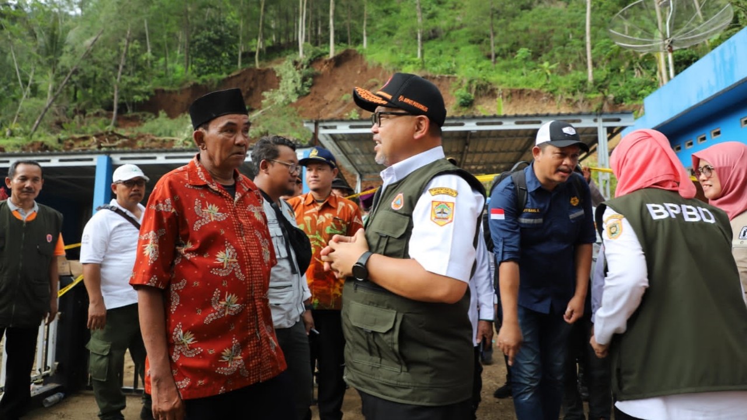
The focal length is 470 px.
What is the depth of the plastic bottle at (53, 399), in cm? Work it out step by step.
Edges: (42, 404), (65, 394)
True span ≈ 23.1 cm
Span in pixels = √((65 - 42)² + (404 - 394)²) = 25 px
Distance from the camera = focal length × true span / span in pixels = 470 × 23.1 / 25 = 434.3 cm
